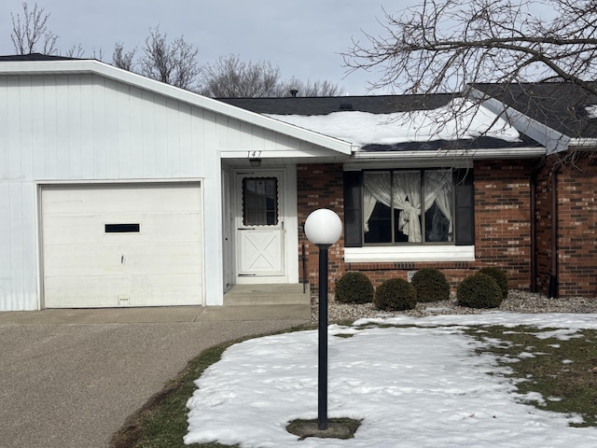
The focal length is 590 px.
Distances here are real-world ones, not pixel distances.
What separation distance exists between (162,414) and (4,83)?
294 inches

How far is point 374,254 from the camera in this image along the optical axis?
452 inches

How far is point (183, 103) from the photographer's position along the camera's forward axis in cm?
984

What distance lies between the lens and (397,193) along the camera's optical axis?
11.6 meters

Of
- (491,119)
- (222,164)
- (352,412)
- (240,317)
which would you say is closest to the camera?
(352,412)

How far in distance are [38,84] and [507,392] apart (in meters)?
8.67

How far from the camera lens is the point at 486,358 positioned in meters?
6.22

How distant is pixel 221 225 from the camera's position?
9.99 meters

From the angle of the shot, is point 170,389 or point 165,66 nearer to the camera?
point 170,389

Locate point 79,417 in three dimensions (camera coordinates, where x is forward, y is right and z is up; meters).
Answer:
(4.88, -1.82, -1.61)

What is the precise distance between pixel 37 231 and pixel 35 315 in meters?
1.43

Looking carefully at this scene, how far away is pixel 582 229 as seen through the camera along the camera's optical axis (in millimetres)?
10406

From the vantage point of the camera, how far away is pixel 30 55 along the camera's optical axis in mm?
10500

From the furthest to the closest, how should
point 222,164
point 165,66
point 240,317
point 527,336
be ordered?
point 165,66 > point 222,164 > point 240,317 > point 527,336

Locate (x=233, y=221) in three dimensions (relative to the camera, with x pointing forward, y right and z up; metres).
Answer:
(11.78, -1.30, 0.05)

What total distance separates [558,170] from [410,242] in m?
2.98

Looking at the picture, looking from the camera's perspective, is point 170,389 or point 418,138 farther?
point 418,138

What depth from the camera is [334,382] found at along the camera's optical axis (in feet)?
17.9

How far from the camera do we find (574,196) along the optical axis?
34.0ft

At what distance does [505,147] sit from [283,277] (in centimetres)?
487

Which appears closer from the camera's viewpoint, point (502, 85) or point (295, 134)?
point (502, 85)

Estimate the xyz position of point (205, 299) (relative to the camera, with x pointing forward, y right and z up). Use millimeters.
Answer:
(9945, -1577, -1276)

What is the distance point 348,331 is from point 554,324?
9.28 feet
